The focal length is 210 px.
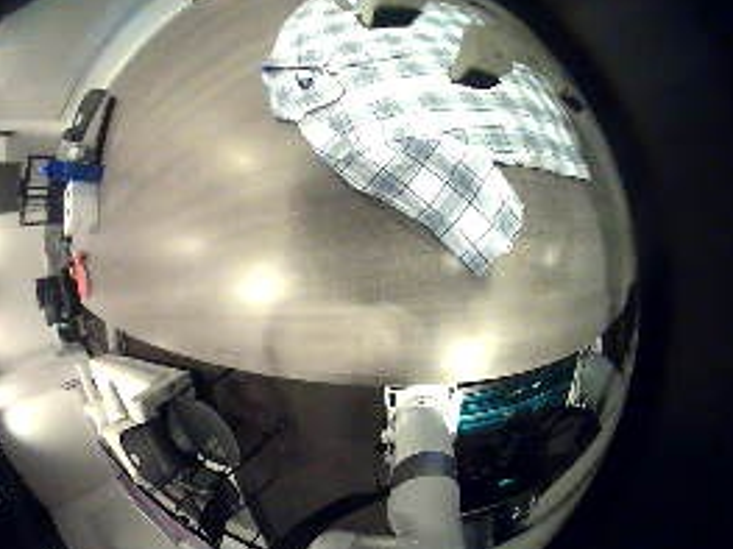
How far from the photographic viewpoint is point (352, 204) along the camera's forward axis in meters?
0.254

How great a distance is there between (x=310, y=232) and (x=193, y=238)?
8.53 inches

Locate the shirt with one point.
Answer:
(427, 112)

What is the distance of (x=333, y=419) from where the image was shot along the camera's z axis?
3.548 feet

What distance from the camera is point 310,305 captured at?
10.44 inches

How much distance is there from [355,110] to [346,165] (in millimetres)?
80

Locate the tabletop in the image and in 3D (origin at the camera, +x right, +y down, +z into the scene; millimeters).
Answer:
[241, 229], at (-175, -71, 263)

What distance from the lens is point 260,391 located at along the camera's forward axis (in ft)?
3.592

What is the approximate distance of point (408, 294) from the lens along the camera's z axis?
10.21 inches

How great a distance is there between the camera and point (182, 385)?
0.912 metres

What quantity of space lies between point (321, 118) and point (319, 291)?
0.224 meters

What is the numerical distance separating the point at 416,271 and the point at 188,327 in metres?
0.396

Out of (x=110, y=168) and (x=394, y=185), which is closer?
(x=394, y=185)

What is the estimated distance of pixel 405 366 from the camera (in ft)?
0.872

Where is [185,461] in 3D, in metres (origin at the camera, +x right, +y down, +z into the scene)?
(-0.923, 1.158, 0.608)

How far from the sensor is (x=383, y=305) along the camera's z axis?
0.857ft

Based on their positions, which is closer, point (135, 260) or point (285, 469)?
point (135, 260)

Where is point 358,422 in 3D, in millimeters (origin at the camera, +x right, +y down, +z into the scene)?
(22, 838, 1077)

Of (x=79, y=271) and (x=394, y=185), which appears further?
(x=79, y=271)
